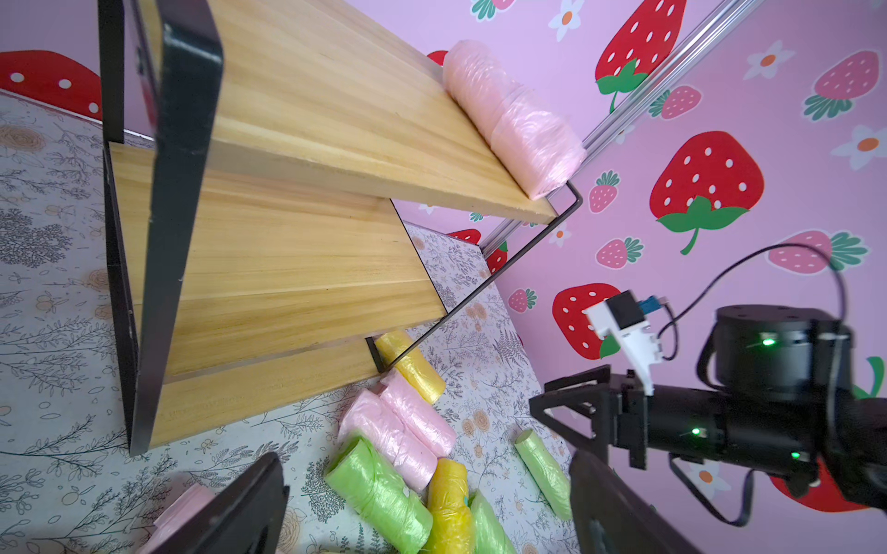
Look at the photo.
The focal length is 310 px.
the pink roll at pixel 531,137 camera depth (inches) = 9.7
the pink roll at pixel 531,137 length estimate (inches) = 6.0
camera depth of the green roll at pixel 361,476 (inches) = 13.8
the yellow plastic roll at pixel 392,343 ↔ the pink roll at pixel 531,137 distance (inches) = 13.6
